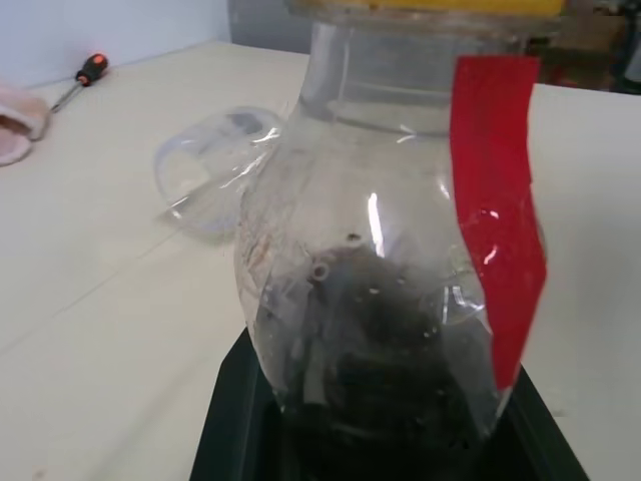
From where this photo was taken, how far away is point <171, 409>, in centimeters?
Point <171, 409> sits about 15.6 cm away.
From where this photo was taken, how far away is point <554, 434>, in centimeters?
Point <554, 434> sits about 6.0 cm away.
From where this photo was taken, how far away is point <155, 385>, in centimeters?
Point <155, 385> sits about 16.5 cm away.
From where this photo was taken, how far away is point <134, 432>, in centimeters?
Point <134, 432> sits about 14.9 cm away.
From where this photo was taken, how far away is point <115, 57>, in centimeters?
Point <115, 57> sits about 58.4 cm away.
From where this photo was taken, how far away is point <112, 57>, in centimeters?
Point <112, 57> sits about 57.9 cm away.
